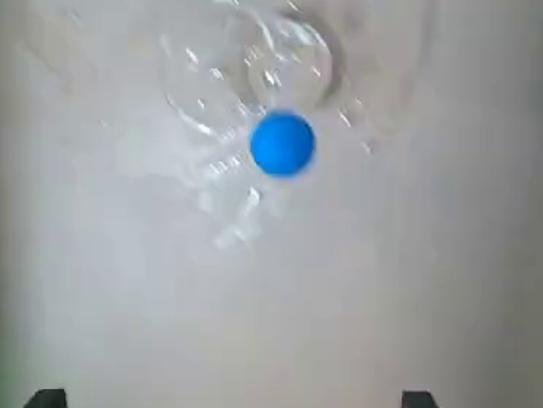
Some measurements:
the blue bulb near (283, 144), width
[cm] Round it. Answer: I'd put it at 3 cm.
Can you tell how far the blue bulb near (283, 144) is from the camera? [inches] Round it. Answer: Roughly 11 in.
